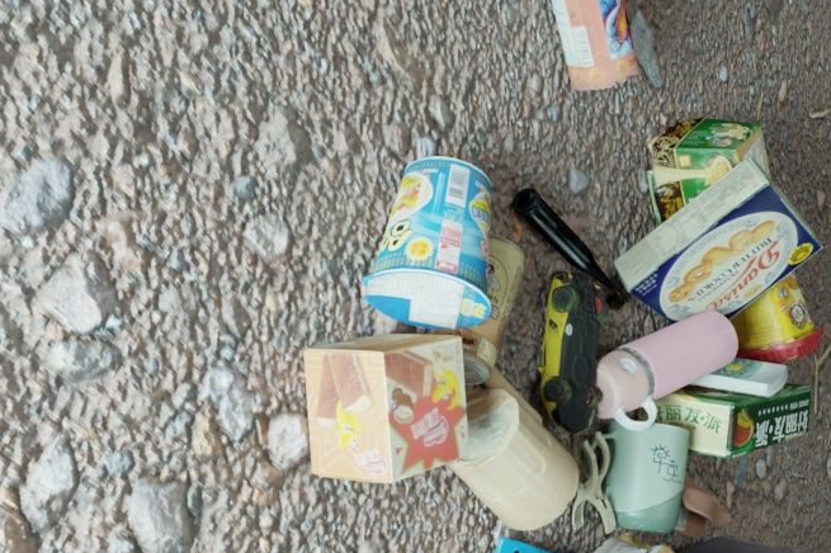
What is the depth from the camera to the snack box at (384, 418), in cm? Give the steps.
Edges: (307, 407), (467, 407)
True size across the line of sight ≈ 11.8 cm
Size in the image = 467 − 307 = 160 px
Focal length ≈ 1160 px
Depth = focal length × true size / size in the image = 1160 × 11.8 / 160 = 85.5 cm
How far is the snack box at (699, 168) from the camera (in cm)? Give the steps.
Edges: (647, 182), (762, 130)
True size across the line of sight ≈ 14.1 cm
Size in the image = √((762 − 647)² + (182 − 130)²) = 126 px
Depth = focal length × true size / size in the image = 1160 × 14.1 / 126 = 129.8 cm
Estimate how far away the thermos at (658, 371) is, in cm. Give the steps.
Edges: (598, 393), (735, 328)
True size across the line of sight ≈ 15.5 cm
Size in the image = √((735 − 598)² + (393 − 328)²) = 152 px
Depth = focal length × true size / size in the image = 1160 × 15.5 / 152 = 118.3 cm
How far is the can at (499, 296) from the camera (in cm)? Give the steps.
Edges: (507, 239), (466, 385)
True size across the line of sight ≈ 12.4 cm
Size in the image = √((507 − 466)² + (385 − 239)²) = 152 px
Depth = focal length × true size / size in the image = 1160 × 12.4 / 152 = 94.6 cm
